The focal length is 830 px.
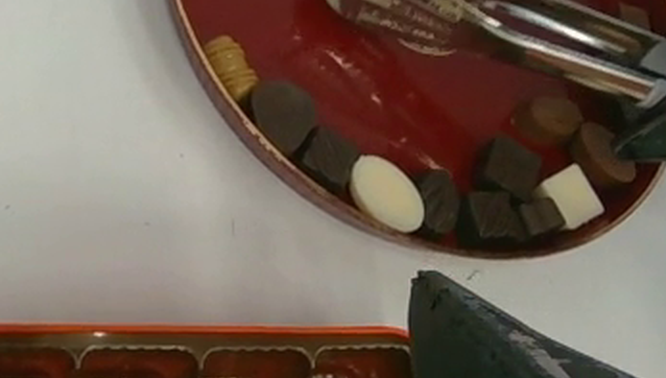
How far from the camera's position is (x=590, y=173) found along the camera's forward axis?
1.464 feet

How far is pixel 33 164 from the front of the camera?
1.078 ft

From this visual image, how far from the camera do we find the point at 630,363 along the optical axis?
1.428ft

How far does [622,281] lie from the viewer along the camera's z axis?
452 millimetres

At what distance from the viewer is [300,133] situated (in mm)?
367

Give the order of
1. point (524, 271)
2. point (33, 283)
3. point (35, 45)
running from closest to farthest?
point (33, 283), point (35, 45), point (524, 271)

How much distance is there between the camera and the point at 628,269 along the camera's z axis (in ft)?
1.50

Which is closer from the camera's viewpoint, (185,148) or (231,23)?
(185,148)

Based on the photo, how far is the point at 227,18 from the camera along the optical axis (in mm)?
387

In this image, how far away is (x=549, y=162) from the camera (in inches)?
17.41

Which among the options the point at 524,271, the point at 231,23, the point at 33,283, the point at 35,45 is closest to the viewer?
the point at 33,283

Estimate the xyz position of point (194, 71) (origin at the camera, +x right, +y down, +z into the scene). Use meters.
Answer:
(-0.064, -0.053, 0.373)

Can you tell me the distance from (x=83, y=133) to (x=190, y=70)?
0.06 metres

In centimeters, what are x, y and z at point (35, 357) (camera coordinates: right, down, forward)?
(-10.1, 5.7, 26.8)

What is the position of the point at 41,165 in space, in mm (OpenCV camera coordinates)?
(-121, -10, 330)

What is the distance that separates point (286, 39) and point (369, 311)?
134 mm

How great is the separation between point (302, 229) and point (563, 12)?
0.15 m

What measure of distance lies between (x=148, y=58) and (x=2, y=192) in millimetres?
94

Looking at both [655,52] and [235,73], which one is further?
[655,52]

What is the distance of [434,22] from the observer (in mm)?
403

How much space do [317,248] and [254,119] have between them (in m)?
0.07

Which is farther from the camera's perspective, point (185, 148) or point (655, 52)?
point (655, 52)

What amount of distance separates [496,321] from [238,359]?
7.45 inches
